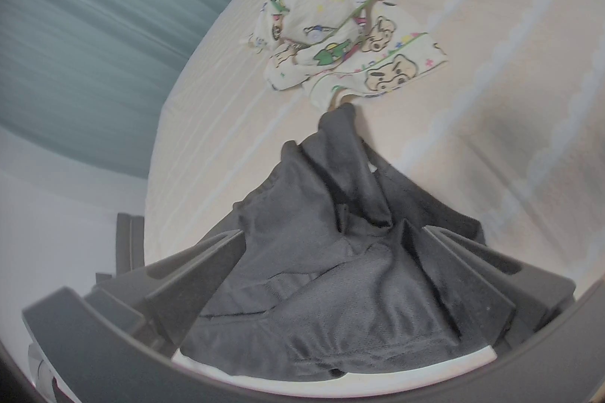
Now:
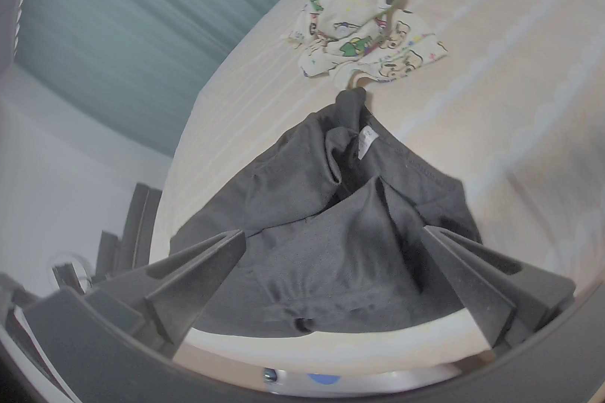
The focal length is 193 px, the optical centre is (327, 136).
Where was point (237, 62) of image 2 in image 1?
[197, 70]
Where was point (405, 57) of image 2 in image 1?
[395, 64]
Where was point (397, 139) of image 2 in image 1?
[399, 172]
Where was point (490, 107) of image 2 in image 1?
[504, 128]
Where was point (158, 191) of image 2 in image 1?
[141, 218]
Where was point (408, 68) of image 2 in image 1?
[400, 78]
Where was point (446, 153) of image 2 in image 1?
[460, 187]
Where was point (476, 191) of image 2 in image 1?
[495, 228]
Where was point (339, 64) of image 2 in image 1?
[314, 76]
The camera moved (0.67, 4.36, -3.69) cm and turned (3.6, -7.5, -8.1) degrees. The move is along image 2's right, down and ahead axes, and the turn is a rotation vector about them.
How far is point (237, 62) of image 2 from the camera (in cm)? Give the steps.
Match in image 1: (197, 70)
Lens distortion: too large to triangulate
Depth by eye ≈ 80.4 cm
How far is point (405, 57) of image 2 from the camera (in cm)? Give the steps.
Match in image 1: (395, 64)
Lens distortion: too large to triangulate
Depth by eye ≈ 20.6 cm
